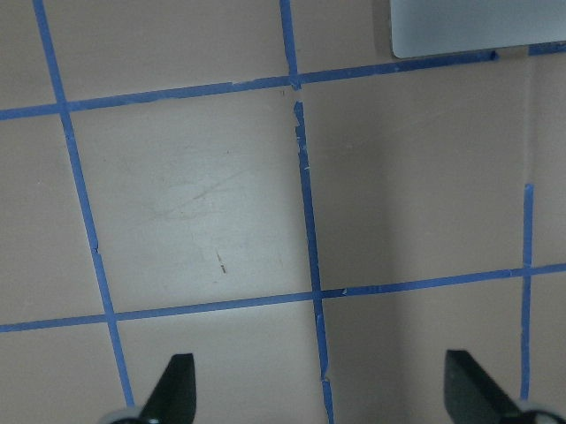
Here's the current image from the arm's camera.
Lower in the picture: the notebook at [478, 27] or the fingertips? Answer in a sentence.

The fingertips are lower in the picture.

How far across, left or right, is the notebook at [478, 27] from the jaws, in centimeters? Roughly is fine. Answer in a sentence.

It comes to 17 centimetres right.

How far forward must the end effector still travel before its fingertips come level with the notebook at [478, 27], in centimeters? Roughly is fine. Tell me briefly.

Approximately 27 centimetres.

